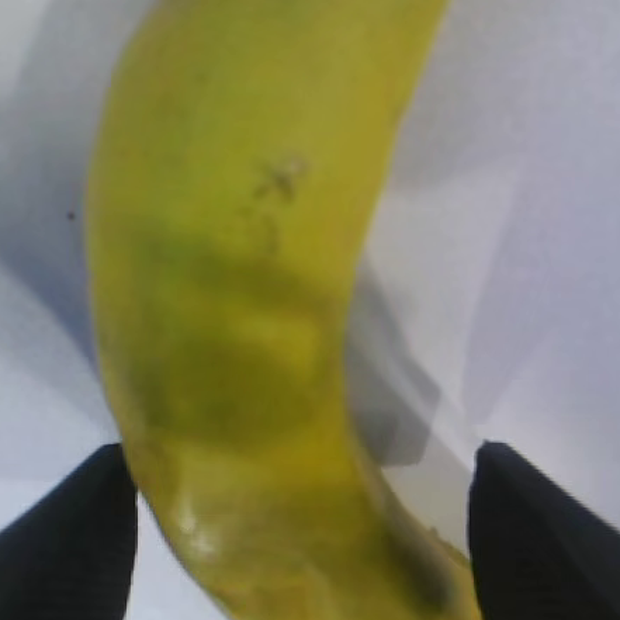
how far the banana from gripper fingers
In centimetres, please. 7.1 cm.
